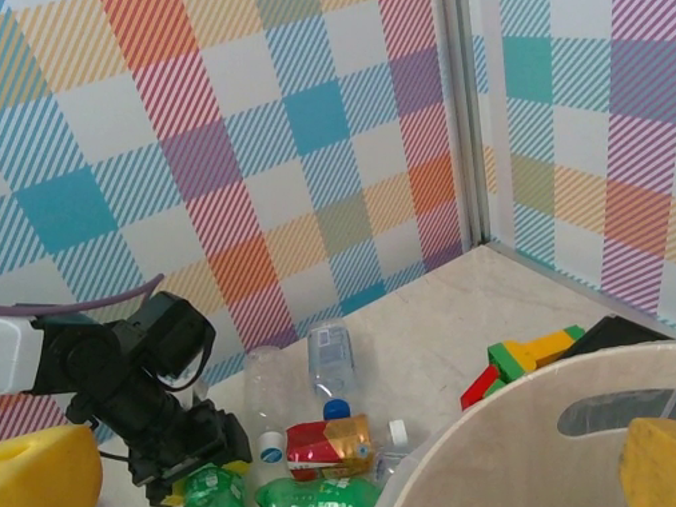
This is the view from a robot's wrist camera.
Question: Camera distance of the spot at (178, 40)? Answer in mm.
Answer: 632 mm

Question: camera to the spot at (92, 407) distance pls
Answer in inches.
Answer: 17.8 in

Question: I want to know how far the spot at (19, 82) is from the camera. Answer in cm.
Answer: 57.6 cm

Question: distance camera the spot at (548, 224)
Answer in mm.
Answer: 805 mm

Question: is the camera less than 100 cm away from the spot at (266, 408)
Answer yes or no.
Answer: yes

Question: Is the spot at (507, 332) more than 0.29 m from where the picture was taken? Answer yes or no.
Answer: yes

